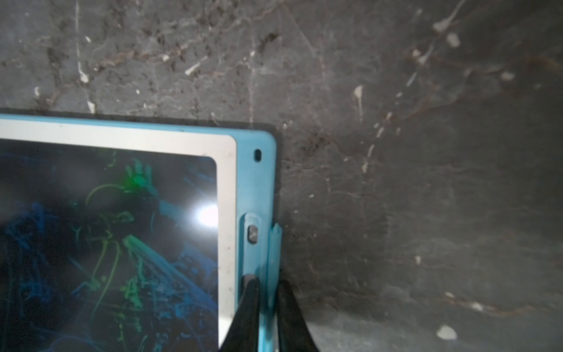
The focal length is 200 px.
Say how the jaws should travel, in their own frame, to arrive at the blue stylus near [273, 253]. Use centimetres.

0.1 cm left, 2.0 cm up and 0.2 cm forward to get there.

